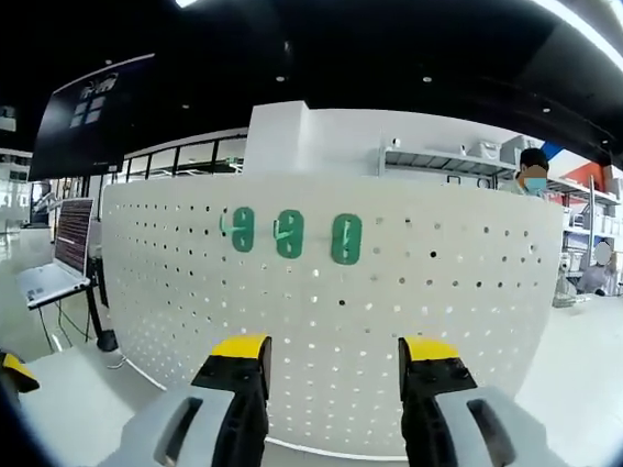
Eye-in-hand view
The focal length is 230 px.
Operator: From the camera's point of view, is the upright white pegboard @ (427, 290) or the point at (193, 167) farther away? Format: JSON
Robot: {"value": "point at (193, 167)"}
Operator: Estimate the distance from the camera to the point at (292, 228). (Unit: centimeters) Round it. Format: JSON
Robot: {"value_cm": 21}
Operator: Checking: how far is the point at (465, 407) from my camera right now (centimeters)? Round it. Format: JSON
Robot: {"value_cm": 4}
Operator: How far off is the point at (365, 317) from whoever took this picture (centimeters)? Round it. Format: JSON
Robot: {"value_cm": 20}
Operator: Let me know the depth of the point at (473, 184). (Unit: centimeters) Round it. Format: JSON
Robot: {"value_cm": 230}
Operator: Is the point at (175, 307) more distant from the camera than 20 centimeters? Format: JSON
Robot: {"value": true}
